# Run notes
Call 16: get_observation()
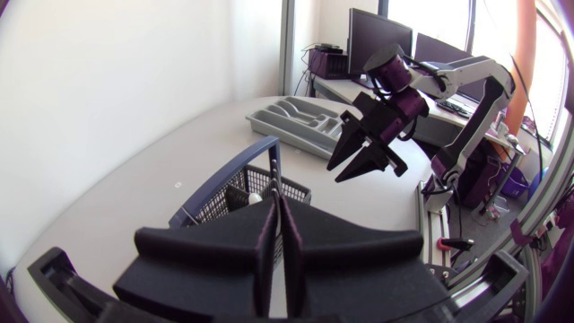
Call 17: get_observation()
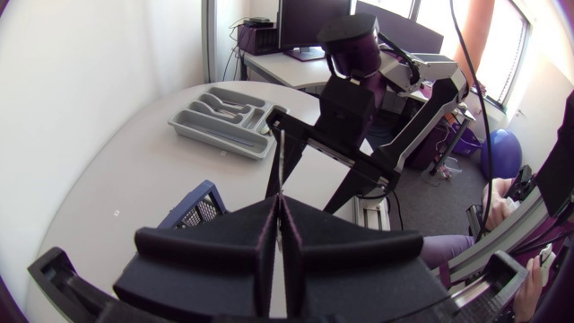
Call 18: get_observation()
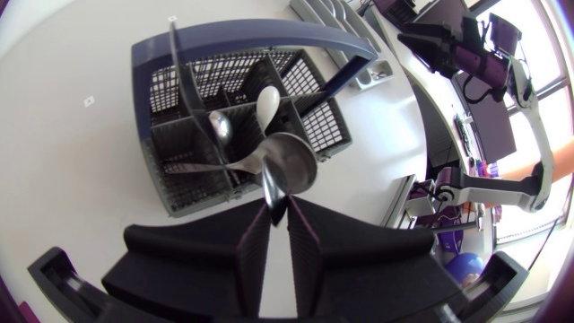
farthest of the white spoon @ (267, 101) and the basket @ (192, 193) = basket
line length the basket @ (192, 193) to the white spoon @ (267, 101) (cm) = 15.2
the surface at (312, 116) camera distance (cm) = 28.7
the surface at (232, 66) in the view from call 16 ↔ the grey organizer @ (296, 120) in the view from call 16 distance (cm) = 49.7
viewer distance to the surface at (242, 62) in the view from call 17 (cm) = 143.2
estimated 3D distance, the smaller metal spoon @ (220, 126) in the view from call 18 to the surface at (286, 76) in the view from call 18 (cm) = 14.7
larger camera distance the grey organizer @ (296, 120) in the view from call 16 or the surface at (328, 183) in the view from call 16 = grey organizer @ (296, 120) in the view from call 16
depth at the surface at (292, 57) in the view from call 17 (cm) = 135.1
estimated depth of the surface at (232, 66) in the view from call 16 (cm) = 98.8
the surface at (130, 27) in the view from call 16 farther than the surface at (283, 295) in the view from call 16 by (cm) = 15.3
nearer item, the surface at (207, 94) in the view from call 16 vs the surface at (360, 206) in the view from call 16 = surface at (360, 206) in the view from call 16
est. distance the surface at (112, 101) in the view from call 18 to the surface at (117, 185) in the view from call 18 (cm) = 12.8
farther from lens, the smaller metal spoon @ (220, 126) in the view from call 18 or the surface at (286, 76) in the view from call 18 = surface at (286, 76) in the view from call 18
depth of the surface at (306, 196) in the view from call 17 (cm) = 52.1
